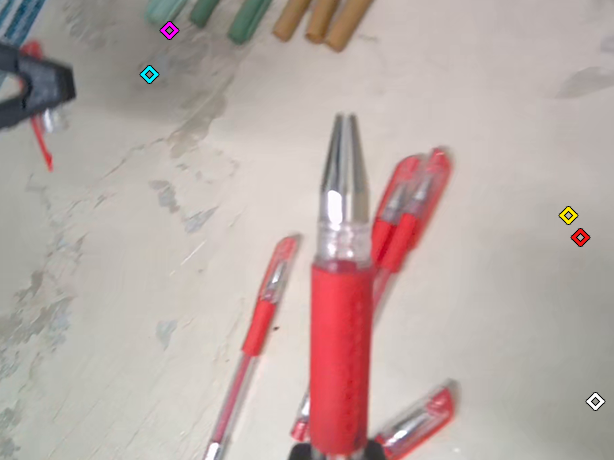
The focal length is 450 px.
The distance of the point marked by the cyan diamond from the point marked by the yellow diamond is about 341 mm.
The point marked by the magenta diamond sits 402 mm from the camera.
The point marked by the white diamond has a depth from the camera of 181 mm.
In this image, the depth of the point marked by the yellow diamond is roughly 205 mm.
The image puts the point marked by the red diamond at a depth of 200 mm.
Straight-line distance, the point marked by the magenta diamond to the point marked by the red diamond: 357 mm.
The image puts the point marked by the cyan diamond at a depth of 397 mm.
